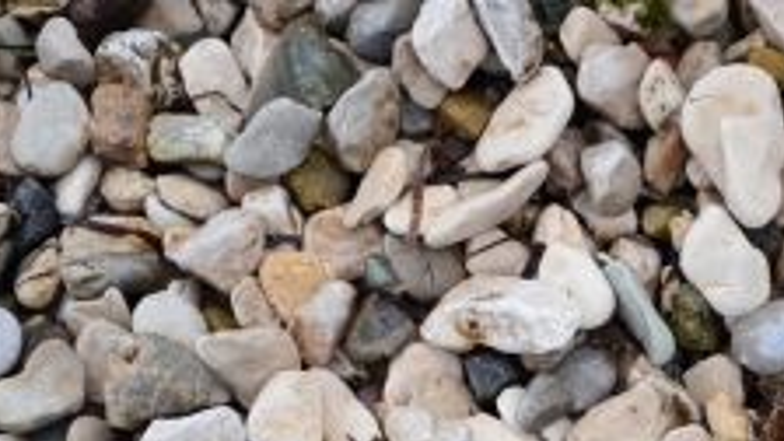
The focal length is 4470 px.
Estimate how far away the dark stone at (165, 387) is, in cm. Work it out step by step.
Edge pixels: (101, 396), (230, 396)
Physical span ≈ 3.1 cm
Apparent span = 230 - 101 = 129 px
Distance from the camera = focal length * physical span / apparent span = 4470 * 3.1 / 129 = 107.4 cm
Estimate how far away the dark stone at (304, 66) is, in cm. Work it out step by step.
Edge pixels: (257, 77), (357, 76)
Physical span ≈ 2.5 cm
Apparent span = sqrt((357 - 257)^2 + (77 - 76)^2) = 100 px
Distance from the camera = focal length * physical span / apparent span = 4470 * 2.5 / 100 = 111.8 cm
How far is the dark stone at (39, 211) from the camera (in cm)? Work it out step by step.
Edge pixels: (25, 177), (25, 255)
Physical span ≈ 1.9 cm
Apparent span = 255 - 177 = 78 px
Distance from the camera = focal length * physical span / apparent span = 4470 * 1.9 / 78 = 108.9 cm
